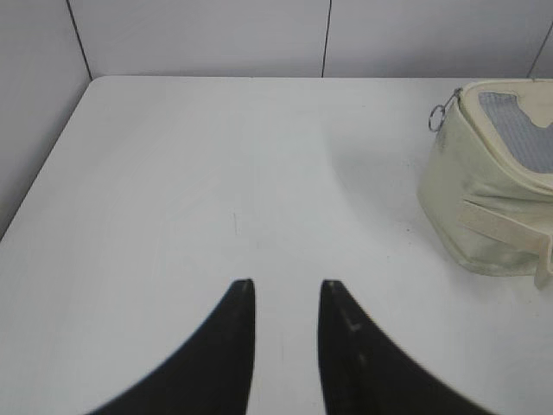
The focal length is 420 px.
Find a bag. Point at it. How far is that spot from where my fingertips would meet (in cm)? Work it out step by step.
Where the fingertips would meet: pixel (286, 319), depth ≈ 12.0 cm
Bag: pixel (484, 216), depth ≈ 38.8 cm
Forward = object depth − fingertip depth = 38.8 − 12.0 = 26.8 cm
Right of the fingertips ≈ 18.6 cm
Down from the fingertips ≈ -1.4 cm
Distance = √(forward² + right² + down²) = √(26.8² + 18.6² + (-1.4)²) = 32.7 cm
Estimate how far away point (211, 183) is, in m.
0.526
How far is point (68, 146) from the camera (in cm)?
57.5
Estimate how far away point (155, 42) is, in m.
0.690
